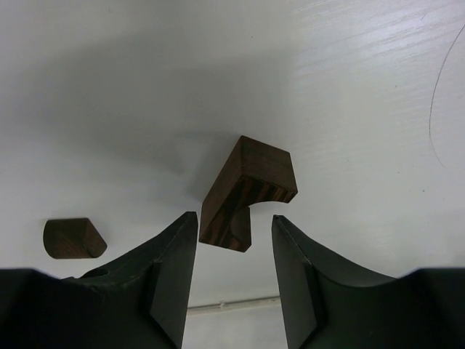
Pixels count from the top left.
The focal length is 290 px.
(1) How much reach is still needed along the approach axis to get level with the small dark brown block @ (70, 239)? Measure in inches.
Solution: 0.5
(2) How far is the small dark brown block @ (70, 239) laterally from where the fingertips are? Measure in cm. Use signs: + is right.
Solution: -11.0
